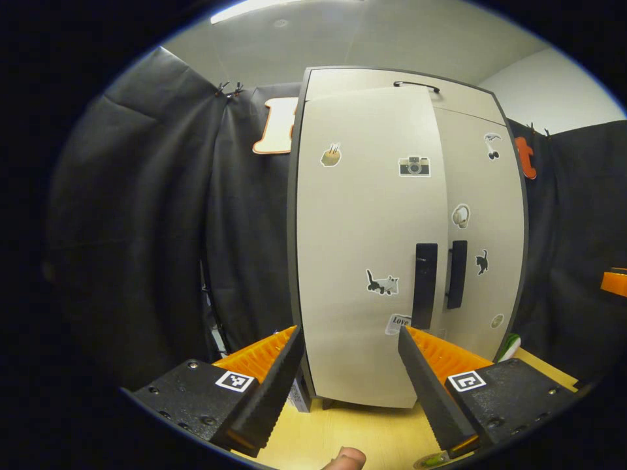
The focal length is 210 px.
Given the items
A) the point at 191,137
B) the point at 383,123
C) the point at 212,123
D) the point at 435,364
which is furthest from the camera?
the point at 212,123

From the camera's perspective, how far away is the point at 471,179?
0.303 metres

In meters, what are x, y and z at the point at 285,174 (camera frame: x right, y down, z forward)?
(-0.109, -0.247, 0.728)

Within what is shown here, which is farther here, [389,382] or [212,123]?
[212,123]

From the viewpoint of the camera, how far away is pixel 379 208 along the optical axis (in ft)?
1.088

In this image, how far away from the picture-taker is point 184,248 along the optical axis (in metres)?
0.613

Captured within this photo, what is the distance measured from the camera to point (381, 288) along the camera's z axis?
1.100ft

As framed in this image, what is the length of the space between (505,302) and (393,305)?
27.9 centimetres

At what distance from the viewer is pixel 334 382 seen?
363 millimetres

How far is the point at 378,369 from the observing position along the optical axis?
1.115ft

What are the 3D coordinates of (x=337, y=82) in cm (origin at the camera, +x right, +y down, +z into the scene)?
(3.2, -39.3, 35.2)

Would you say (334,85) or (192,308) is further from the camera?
(192,308)

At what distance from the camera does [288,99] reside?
2.258ft

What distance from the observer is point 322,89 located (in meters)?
0.358

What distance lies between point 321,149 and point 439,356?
37.8cm

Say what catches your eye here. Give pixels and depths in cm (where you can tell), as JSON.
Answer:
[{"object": "pale wooden table", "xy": [353, 434]}, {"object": "tall two-door cabinet", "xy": [405, 235], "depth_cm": 31.8}]

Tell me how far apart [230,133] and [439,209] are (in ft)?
2.772

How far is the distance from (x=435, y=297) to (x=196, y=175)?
0.810 metres
